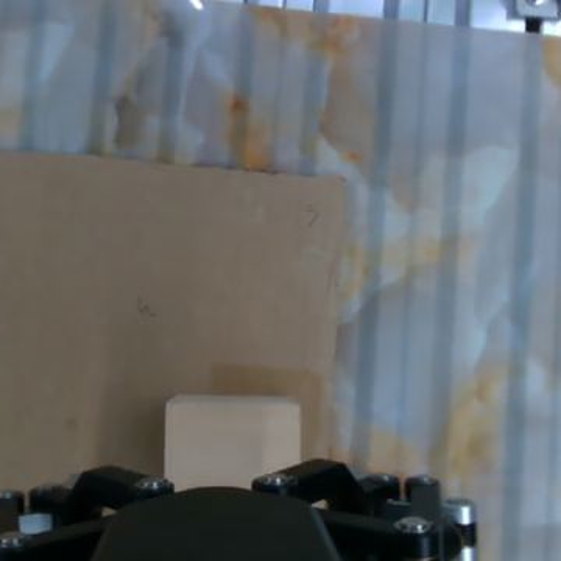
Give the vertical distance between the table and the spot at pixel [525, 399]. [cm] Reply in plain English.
The spot at pixel [525, 399] is 0.0 cm above the table.
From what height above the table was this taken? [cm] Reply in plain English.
The camera is 38.9 cm above the table.
